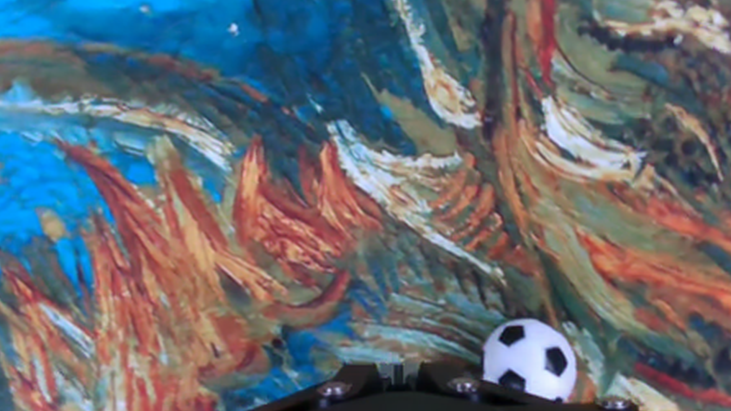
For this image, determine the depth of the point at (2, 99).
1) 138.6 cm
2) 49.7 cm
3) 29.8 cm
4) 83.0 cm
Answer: 3
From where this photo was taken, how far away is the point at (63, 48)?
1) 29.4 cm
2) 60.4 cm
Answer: 1
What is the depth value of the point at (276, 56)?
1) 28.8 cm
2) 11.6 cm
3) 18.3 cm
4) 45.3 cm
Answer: 1
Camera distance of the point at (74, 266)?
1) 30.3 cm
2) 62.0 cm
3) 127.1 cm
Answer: 1
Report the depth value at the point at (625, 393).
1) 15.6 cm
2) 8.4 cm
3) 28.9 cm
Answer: 3
